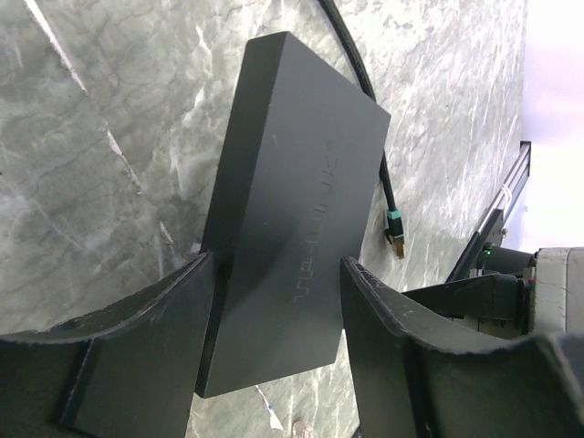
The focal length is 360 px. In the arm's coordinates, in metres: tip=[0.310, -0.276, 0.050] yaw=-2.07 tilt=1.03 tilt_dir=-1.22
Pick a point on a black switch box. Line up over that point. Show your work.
Black switch box: pixel (305, 139)
Going straight down, the gripper lands at: (262, 259)
Gap right in the image ≈ 0.022 m
Gap up in the image ≈ 0.052 m
Image right, in the arm's axes = (cos(yaw), sin(yaw)) = (cos(-2.07), sin(-2.07)) = (-0.479, -0.878)
Image up, in the arm's axes = (-sin(yaw), cos(yaw)) = (0.878, -0.479)
Move = gap right * image right + gap up * image up = 0.022 * (-0.479, -0.878) + 0.052 * (0.878, -0.479) = (0.035, -0.044) m
Target = tip + move = (0.310, -0.276) + (0.035, -0.044) = (0.345, -0.320) m
Distance to move = sqrt(0.035^2 + (-0.044)^2) = 0.056 m
Lined up before the move (within 0.02 m)? 0.056 >= 0.02, so no
